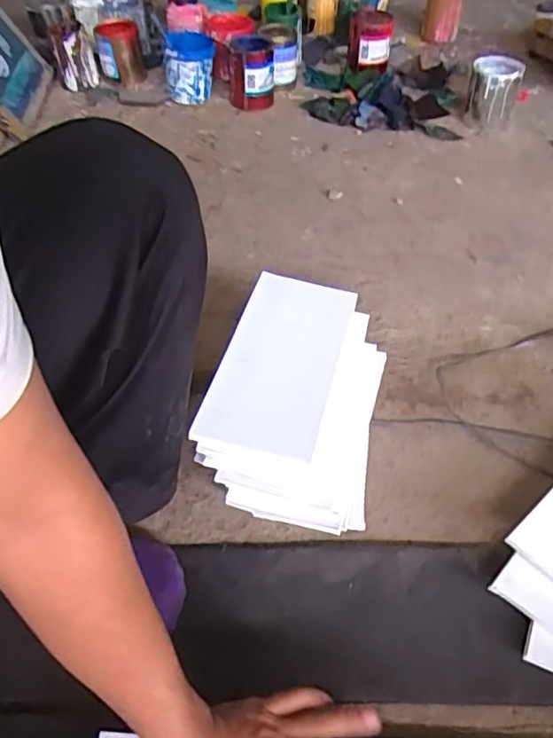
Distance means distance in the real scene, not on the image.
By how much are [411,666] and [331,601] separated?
0.340ft

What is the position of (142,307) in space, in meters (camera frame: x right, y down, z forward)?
(-0.101, -0.046, 0.444)

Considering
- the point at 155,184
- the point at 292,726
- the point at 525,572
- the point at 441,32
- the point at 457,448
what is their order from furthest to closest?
the point at 441,32 > the point at 457,448 > the point at 525,572 > the point at 292,726 > the point at 155,184

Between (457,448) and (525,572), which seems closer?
(525,572)

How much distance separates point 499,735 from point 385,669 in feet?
0.399

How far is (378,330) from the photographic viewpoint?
952 millimetres

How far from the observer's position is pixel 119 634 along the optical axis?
428mm

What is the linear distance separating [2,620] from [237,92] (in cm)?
119.4

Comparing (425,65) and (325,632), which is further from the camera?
(425,65)

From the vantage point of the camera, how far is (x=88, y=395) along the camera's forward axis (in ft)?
1.469

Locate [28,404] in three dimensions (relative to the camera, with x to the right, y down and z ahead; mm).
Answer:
(-149, 22, 355)

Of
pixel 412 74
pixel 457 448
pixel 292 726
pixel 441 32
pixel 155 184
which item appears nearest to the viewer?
pixel 155 184

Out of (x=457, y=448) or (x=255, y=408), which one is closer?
(x=255, y=408)

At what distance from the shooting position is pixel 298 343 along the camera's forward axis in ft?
2.478

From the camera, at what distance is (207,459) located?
2.213ft

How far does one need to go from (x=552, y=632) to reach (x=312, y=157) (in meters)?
1.013

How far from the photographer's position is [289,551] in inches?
27.48

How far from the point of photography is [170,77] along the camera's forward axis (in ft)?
4.391

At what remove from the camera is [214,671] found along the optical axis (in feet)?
2.010

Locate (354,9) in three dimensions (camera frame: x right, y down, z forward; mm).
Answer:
(184, -853, 1401)

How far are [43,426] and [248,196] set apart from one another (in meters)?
0.886

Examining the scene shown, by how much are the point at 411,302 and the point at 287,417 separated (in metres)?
0.414

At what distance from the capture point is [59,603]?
0.409 meters
